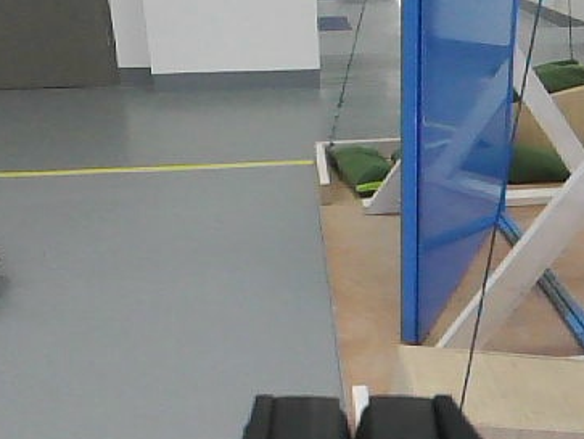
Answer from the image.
How far does the camera sit from the blue door at (459, 126) in m? Reply in plain English.
Looks like 1.97 m.

How far does pixel (456, 118) sit from the platform at (357, 285) in m? Reply in plain English.
Roughly 0.58 m.

Which is more close to camera, the platform at (357, 285) or pixel (457, 333)? Reply in plain English.
It looks like pixel (457, 333) is nearer.

What depth would a depth sensor at the camera report for pixel (345, 221) in m? Reply in plain English.
I'd estimate 2.69 m.

closer one? pixel (456, 118) / pixel (465, 315)
Reply in plain English.
Pixel (465, 315) is nearer.

Depth-wise, which is further back, pixel (409, 53) or pixel (164, 309)? Reply in plain English.
Pixel (164, 309) is further away.

Could you estimate how far pixel (536, 243) is from the camera in m? Reply in plain English.
The camera is 1.62 m from pixel (536, 243).

